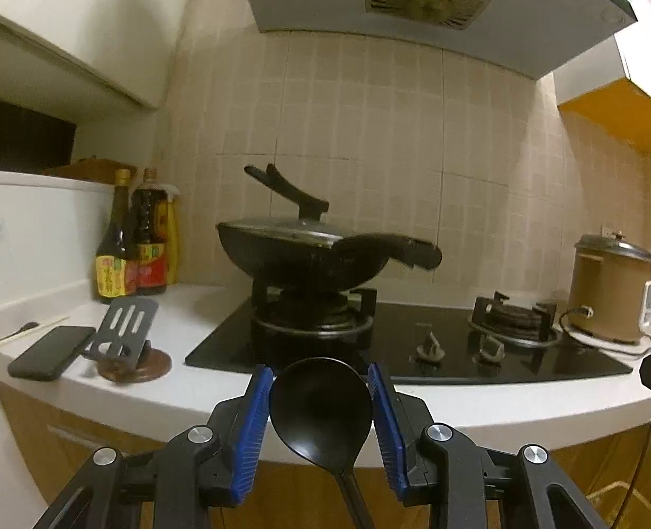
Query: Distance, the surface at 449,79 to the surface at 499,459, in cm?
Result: 99.3 centimeters
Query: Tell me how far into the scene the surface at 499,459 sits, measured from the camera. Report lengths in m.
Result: 0.064 meters
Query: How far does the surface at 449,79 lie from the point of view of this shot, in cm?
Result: 79.3 centimeters
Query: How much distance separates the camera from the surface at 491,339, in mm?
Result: 418 millimeters
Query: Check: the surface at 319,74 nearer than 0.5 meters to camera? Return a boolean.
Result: false
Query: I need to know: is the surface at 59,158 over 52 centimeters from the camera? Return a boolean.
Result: true
